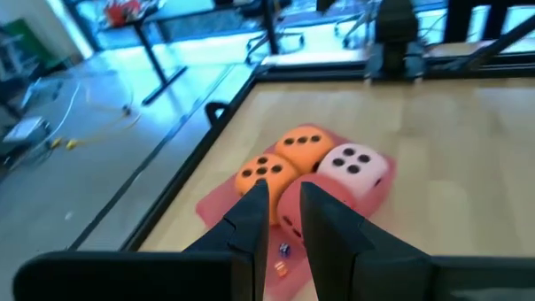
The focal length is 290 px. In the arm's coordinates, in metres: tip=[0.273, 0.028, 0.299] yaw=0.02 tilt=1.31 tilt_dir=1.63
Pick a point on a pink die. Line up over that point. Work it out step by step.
Pink die: pixel (352, 164)
Going straight down, the gripper lands: below the picture
Offset right in the picture: about 0.098 m
Offset up in the picture: about 0.233 m
Picture right, in the arm's axes = (cos(yaw), sin(yaw)) = (cos(0.02), sin(0.02)) = (1.000, 0.020)
Picture up, in the arm's axes = (-sin(yaw), cos(yaw)) = (-0.020, 1.000)
Move = offset right * picture right + offset up * picture up = 0.098 * (1.000, 0.020) + 0.233 * (-0.020, 1.000) = (0.093, 0.235) m
New position = tip + move = (0.273, 0.028) + (0.093, 0.235) = (0.366, 0.263) m
Distance to move = sqrt(0.093^2 + 0.235^2) = 0.253 m
Lined up to begin with (within 0.02 m)? 0.253 >= 0.02, so no
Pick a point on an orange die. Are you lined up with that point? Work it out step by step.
Orange die: pixel (282, 169)
Going straight down, the gripper lands: below the picture
Offset right in the picture: about -0.001 m
Offset up in the picture: about 0.252 m
Picture right, in the arm's axes = (cos(yaw), sin(yaw)) = (cos(0.02), sin(0.02)) = (1.000, 0.020)
Picture up, in the arm's axes = (-sin(yaw), cos(yaw)) = (-0.020, 1.000)
Move = offset right * picture right + offset up * picture up = -0.001 * (1.000, 0.020) + 0.252 * (-0.020, 1.000) = (-0.006, 0.252) m
New position = tip + move = (0.273, 0.028) + (-0.006, 0.252) = (0.267, 0.280) m
Distance to move = sqrt((-0.006)^2 + 0.252^2) = 0.252 m
Lined up (within 0.02 m)? 0.252 >= 0.02, so no
